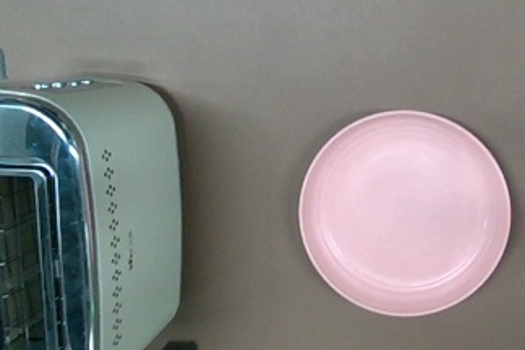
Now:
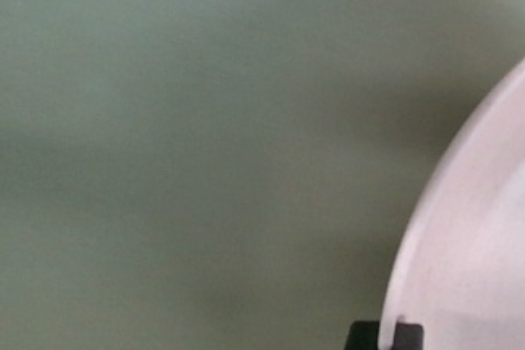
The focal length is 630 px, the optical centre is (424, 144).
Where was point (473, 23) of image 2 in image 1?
out of view
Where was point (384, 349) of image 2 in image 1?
on the gripper
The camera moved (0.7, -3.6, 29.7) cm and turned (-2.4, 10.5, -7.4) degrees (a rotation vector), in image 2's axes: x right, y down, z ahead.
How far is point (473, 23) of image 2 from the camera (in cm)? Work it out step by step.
Match in image 1: out of view, so can't triangulate
Depth by eye ≈ 30.4 cm
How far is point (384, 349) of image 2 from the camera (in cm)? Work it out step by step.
Match in image 1: it moves with the camera, so can't triangulate
Depth by eye ≈ 14.5 cm
